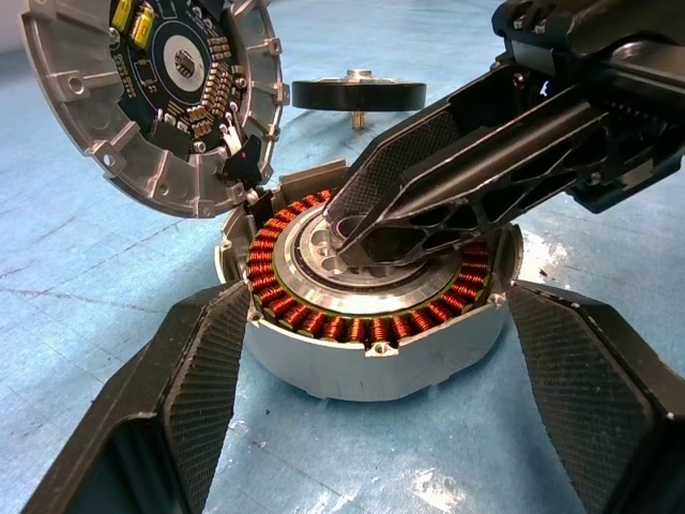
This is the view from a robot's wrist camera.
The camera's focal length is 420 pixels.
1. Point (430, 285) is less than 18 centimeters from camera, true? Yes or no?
Yes
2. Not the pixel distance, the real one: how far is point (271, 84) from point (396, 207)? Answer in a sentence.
Point (271, 84) and point (396, 207) are 8.5 centimeters apart.
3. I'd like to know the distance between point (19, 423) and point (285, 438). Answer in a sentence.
The straight-line distance between point (19, 423) and point (285, 438) is 8.2 centimeters.
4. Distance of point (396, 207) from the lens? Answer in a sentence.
Relative to the camera, point (396, 207) sits at a depth of 10.7 centimeters.
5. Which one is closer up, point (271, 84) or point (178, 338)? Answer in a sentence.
Depth-wise, of point (271, 84) and point (178, 338), the nearer is point (178, 338).
